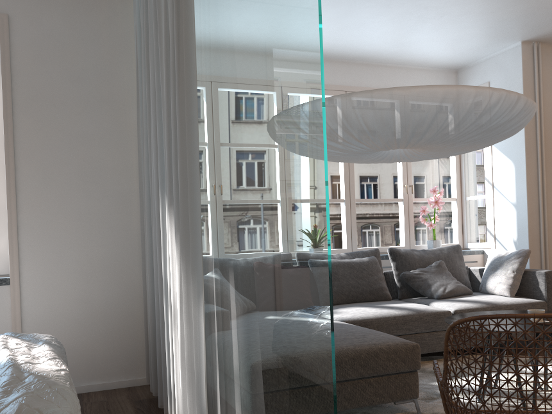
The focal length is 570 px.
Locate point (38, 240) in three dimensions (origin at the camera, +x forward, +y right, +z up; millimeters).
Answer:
(3833, -1581, -223)

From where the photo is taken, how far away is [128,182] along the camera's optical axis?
4065 millimetres

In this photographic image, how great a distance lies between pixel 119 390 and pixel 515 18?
170 inches

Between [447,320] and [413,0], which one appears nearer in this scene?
[447,320]

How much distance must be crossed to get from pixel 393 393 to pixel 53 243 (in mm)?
2433

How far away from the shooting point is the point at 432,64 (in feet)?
19.8

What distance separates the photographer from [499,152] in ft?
18.6

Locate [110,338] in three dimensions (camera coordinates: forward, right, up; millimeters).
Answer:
(3941, -1152, -915)

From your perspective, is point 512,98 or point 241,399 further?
point 512,98

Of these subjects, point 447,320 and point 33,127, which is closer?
point 447,320

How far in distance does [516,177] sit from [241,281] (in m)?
4.18

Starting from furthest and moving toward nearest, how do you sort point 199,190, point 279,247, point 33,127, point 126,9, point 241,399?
point 126,9
point 33,127
point 199,190
point 241,399
point 279,247

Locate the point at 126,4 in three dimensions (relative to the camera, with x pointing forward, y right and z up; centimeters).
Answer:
(415, -105, 143)

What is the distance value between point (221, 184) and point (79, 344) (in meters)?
2.14

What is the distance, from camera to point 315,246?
4.87 ft

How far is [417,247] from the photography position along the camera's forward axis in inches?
235

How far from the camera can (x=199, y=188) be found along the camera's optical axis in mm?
2426

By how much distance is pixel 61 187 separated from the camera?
12.8 ft

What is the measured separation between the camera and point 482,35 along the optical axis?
5.23m

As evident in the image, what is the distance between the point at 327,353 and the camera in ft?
4.66

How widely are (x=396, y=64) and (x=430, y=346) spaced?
10.3 ft

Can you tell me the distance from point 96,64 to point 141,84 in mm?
465

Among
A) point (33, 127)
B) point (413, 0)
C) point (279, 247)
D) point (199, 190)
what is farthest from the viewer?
point (413, 0)
